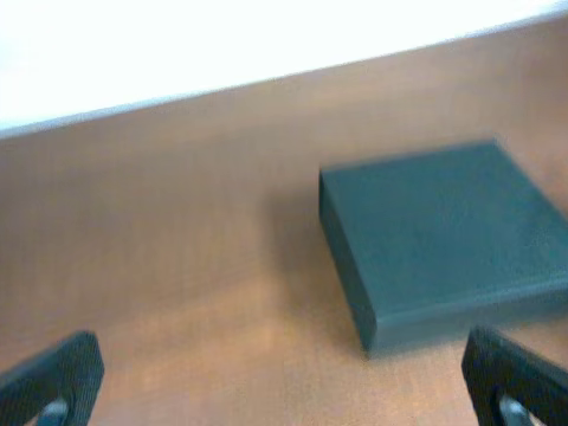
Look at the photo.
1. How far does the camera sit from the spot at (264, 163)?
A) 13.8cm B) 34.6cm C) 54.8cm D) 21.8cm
C) 54.8cm
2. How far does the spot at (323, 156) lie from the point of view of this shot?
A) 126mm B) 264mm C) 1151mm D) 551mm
D) 551mm
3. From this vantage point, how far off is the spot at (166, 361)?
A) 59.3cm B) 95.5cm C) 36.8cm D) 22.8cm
C) 36.8cm
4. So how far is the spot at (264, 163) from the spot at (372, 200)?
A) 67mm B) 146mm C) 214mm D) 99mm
C) 214mm
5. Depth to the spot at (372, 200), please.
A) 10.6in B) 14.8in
B) 14.8in
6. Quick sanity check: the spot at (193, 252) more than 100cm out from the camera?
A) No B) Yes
A) No
